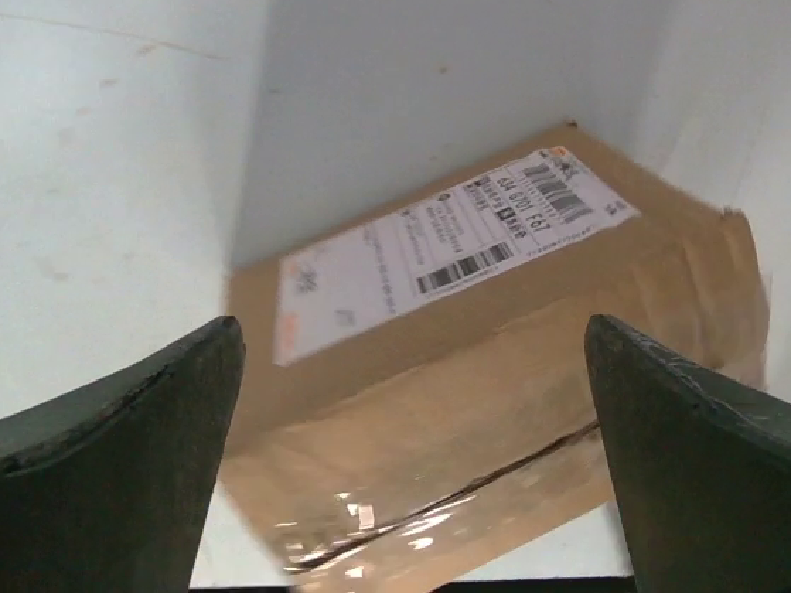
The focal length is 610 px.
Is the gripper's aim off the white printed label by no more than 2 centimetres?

no

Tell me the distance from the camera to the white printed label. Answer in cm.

I'd estimate 22.6 centimetres.

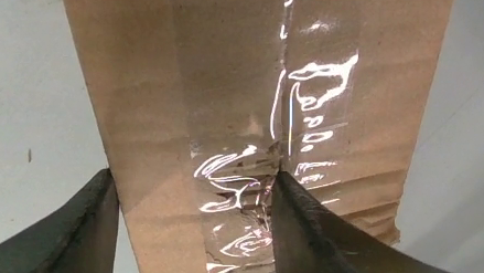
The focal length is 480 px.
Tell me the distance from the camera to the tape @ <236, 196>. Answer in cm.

I'd estimate 14.9 centimetres.

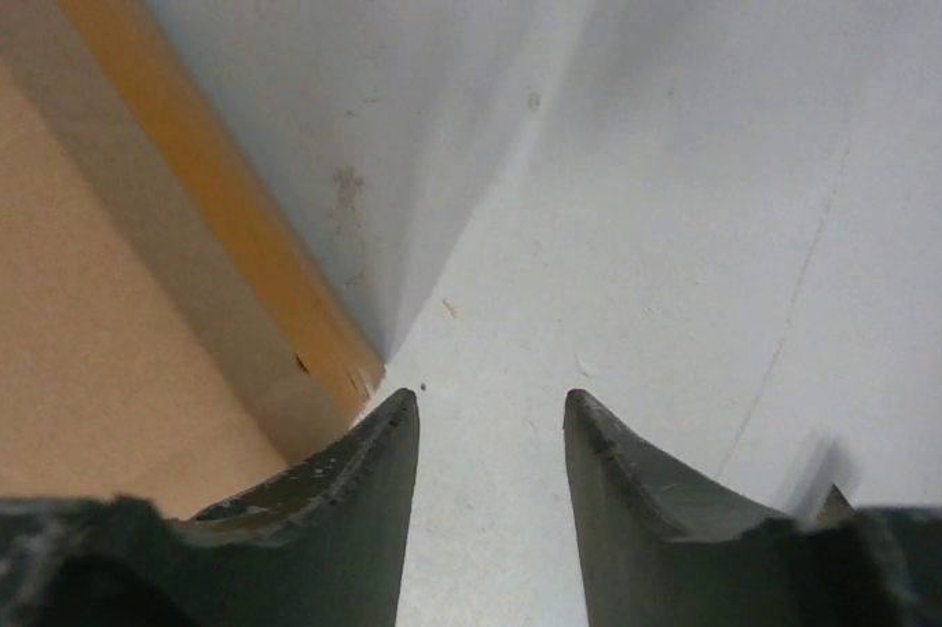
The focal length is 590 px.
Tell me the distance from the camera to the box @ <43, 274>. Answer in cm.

I'd estimate 11.6 centimetres.

